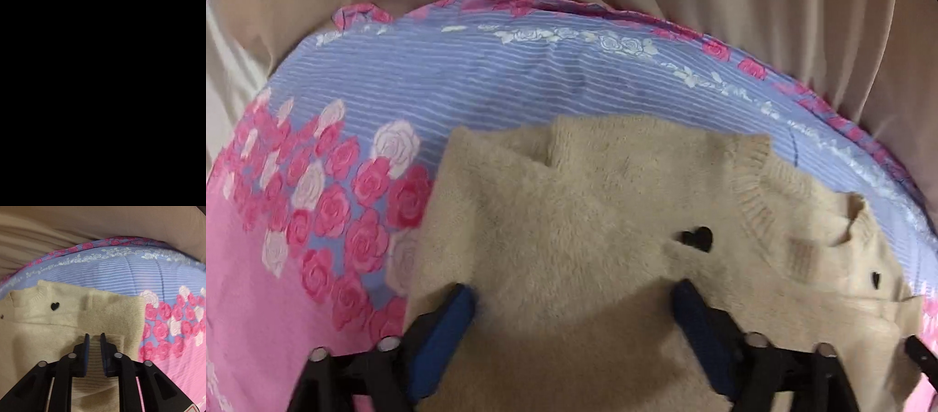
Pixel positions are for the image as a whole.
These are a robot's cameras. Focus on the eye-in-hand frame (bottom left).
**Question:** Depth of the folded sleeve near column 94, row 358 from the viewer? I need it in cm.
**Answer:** 10.8cm.

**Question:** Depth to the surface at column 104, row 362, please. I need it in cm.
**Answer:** 7.5cm.

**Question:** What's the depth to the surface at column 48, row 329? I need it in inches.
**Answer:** 5.7in.

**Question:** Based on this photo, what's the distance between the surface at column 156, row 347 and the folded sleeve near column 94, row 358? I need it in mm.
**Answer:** 107mm.

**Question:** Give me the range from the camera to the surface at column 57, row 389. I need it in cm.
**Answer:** 4.0cm.

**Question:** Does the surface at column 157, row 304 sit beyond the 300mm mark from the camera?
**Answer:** No.

